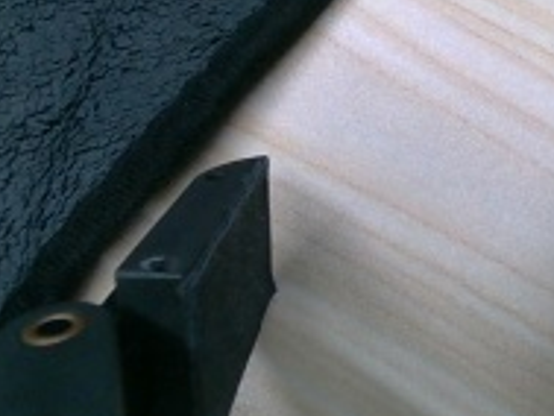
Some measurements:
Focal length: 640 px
Operator: I want to know how far the surface at <455, 227> is from the surface at <505, 256>. Reply in plain English.
Robot: Somewhere around 0.4 in.
Operator: The surface at <505, 256> — depth? Reply in plain English.
Robot: Around 4.1 in.
Operator: What's the range from the camera to the surface at <262, 139>? Reply in plain English.
Robot: That's 4.7 in.
Operator: Let me check the distance from the surface at <511, 394> to the surface at <10, 106>. Reply in plain English.
Robot: I'd say 4.0 in.
Operator: I need the actual distance from the surface at <297, 320> to the surface at <262, 139>, not the on-screen one. Reply in plain English.
Robot: approx 1.4 in
